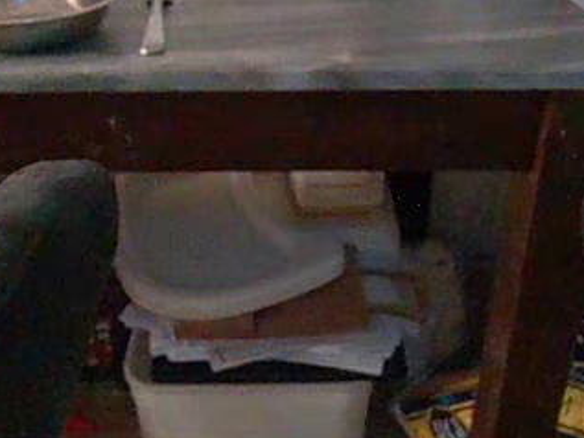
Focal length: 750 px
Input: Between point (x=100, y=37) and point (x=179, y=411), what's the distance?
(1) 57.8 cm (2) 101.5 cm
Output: (1)
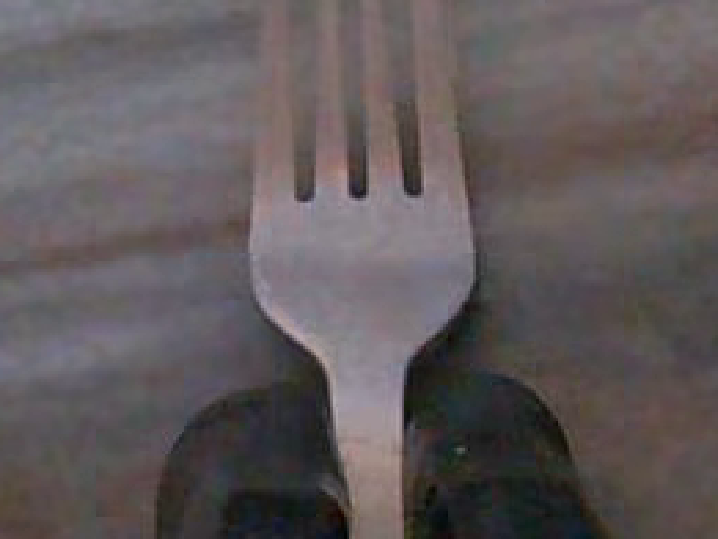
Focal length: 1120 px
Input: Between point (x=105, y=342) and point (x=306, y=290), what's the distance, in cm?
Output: 2.2 cm.
